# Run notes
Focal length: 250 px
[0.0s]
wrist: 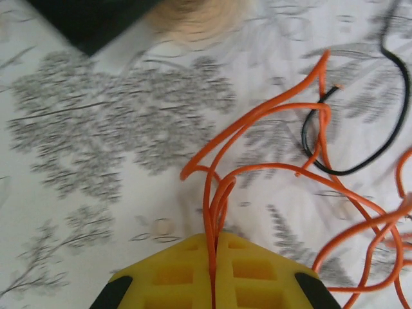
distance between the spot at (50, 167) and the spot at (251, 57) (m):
0.088
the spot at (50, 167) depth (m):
0.097
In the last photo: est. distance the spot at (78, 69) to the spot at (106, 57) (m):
0.011
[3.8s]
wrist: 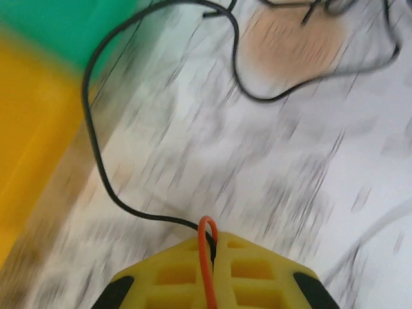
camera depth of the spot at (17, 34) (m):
0.063
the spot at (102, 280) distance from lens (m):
0.100
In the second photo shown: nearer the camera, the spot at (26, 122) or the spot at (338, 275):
spot at (26, 122)
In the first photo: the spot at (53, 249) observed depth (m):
0.100
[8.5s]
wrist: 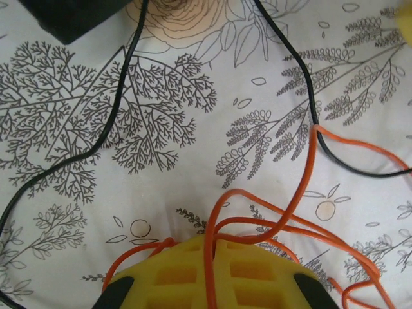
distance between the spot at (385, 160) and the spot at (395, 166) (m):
0.005
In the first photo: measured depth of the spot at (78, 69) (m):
0.094
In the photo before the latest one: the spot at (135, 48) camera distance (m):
0.109
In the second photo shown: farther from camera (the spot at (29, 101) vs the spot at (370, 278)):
spot at (370, 278)
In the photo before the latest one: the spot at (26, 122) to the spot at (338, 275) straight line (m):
0.114
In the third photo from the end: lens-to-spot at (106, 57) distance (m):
0.094
